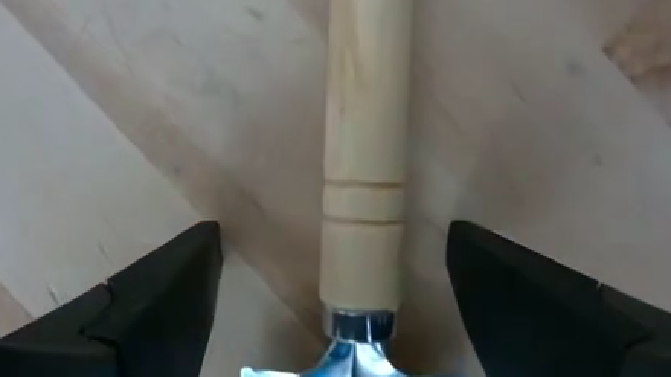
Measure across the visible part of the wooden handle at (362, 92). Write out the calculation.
Actual size ≈ 1.4 cm
Endpoints: (328, 91), (408, 94)
Size in pixels = √((408 − 328)² + (94 − 91)²) = 80 px
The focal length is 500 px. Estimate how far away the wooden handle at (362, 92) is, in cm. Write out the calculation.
Depth = focal length × actual size ÷ size in pixels = 500 × 1.4 ÷ 80 = 8.8 cm
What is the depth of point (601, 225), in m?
0.10
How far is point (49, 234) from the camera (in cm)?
10.2
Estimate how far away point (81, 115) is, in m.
0.10
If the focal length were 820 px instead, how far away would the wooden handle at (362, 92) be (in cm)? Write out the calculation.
Depth = focal length × actual size ÷ size in pixels = 820 × 1.4 ÷ 80 = 14.3 cm
